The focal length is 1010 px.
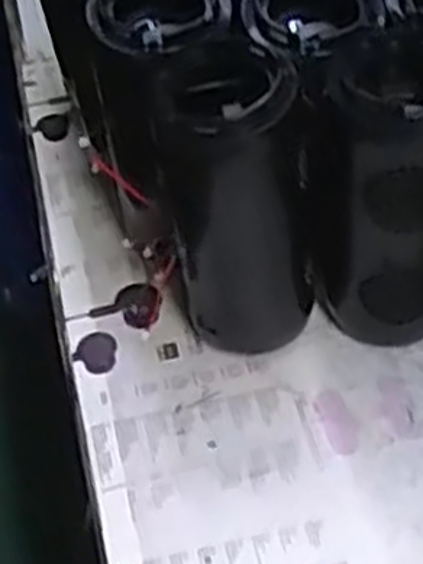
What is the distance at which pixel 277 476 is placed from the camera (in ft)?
1.46

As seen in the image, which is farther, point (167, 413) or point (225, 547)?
point (167, 413)

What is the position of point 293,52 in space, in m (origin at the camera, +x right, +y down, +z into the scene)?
(0.035, -0.097, 0.434)

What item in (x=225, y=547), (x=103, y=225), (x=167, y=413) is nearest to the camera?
(x=225, y=547)

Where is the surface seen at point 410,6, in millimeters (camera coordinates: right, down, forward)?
(90, -124, 455)

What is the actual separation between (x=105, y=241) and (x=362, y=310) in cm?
15.3

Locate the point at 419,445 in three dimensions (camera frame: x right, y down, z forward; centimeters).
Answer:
(9.4, 7.4, 45.1)

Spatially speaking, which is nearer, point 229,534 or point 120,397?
point 229,534

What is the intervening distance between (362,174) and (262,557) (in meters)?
0.16

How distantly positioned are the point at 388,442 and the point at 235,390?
7.6 centimetres

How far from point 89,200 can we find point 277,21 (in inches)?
7.09

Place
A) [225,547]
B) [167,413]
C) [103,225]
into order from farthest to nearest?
[103,225], [167,413], [225,547]

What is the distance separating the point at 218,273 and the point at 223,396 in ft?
0.23

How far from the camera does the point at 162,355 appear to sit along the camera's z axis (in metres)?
0.50

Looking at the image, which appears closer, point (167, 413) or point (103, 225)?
point (167, 413)

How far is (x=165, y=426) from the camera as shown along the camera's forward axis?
1.534 ft

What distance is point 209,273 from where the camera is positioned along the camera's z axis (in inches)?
20.44

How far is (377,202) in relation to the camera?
16.45 inches

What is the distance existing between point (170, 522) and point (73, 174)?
0.24 meters

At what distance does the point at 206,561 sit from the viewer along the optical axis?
0.42 metres

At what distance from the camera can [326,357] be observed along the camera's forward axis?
0.49 metres

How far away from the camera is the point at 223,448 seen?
45.6cm

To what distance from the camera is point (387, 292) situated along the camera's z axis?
45.9 cm
